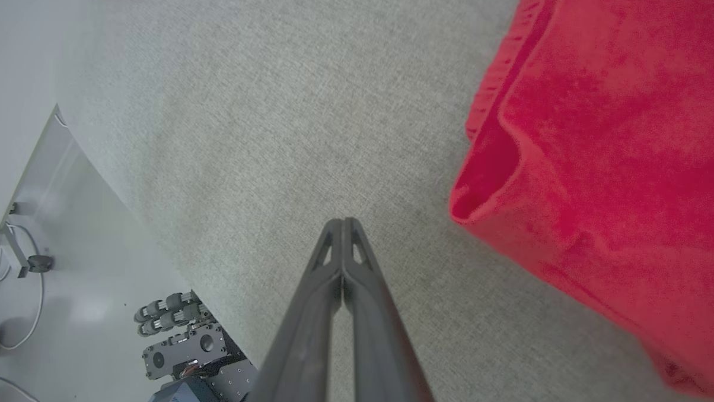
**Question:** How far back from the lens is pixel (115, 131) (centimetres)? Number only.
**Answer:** 24.5

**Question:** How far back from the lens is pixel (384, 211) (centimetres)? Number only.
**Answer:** 14.1

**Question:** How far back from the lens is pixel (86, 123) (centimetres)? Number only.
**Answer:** 26.9

